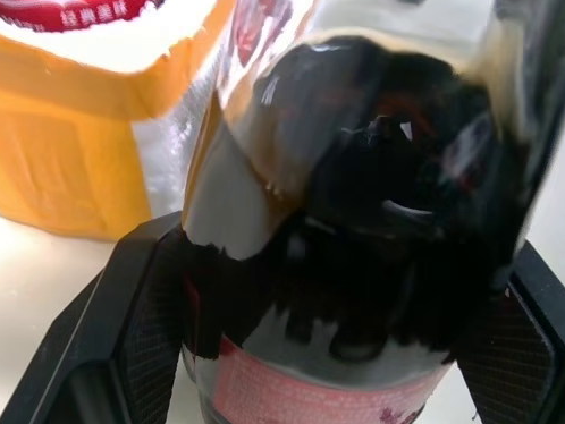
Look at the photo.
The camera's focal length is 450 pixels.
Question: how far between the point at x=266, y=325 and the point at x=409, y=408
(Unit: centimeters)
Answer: around 2.9 centimetres

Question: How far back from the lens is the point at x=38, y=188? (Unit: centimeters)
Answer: around 14.0 centimetres

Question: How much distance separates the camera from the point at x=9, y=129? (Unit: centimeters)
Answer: around 11.7 centimetres

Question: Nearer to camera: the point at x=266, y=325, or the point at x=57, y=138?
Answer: the point at x=266, y=325

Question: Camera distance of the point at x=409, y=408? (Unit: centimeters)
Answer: around 7.2 centimetres

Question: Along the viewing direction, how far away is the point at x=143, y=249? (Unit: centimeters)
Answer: around 7.2 centimetres

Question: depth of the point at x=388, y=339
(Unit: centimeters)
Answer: around 6.1 centimetres

